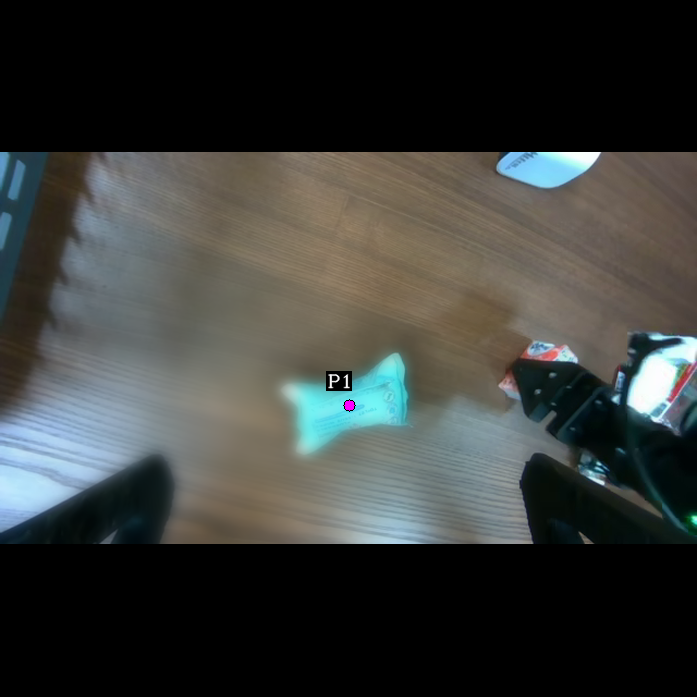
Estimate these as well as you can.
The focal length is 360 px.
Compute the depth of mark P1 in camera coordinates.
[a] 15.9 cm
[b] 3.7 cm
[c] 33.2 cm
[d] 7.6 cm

[c] 33.2 cm

